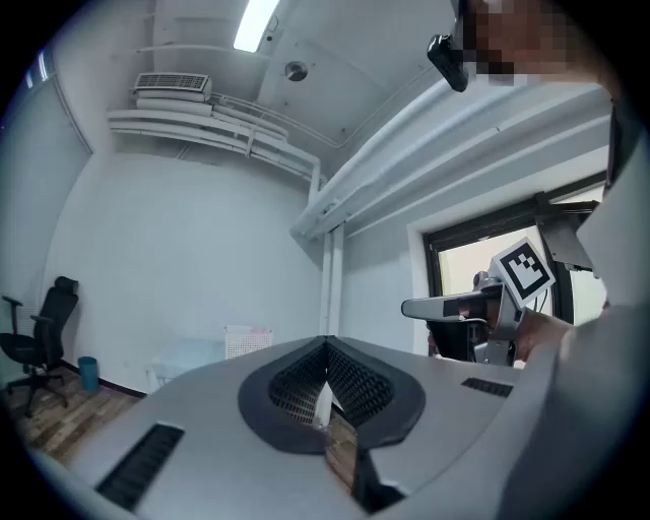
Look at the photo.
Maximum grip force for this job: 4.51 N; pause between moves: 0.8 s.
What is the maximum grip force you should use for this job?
The maximum grip force is 4.51 N.
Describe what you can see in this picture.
A wide-angle view of a pale-walled room with pipes along the ceiling, an office chair and a bin on a wood-look floor to the left, a grey gripper in the foreground, and a person partly visible on the right beside a device bearing a black-and-white square marker.
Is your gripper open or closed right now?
The gripper looks closed, with its two dark jaws meeting at their tips.
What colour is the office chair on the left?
The office chair is black.
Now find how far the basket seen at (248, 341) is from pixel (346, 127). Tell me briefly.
Straight-line distance, pixel (346, 127) to the basket seen at (248, 341): 255 centimeters.
